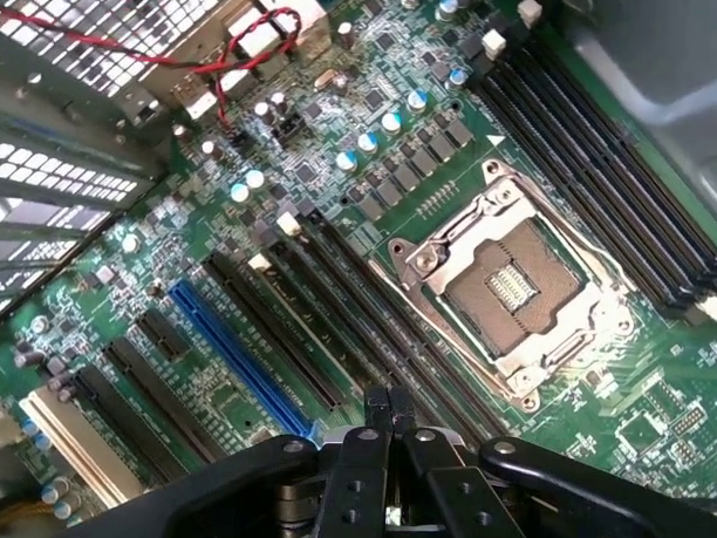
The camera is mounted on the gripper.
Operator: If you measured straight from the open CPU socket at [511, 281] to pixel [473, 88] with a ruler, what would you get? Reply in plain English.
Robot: The direct distance between the open CPU socket at [511, 281] and pixel [473, 88] works out to 0.088 metres.
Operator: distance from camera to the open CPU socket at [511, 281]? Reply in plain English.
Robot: In this image, the depth of the open CPU socket at [511, 281] is roughly 0.210 metres.
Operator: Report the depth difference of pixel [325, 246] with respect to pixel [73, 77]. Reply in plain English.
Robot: From the camera, pixel [325, 246] is more distant than pixel [73, 77] by 0.060 metres.
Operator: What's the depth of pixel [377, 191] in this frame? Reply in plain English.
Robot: Pixel [377, 191] lies at roughly 0.205 metres from the camera.
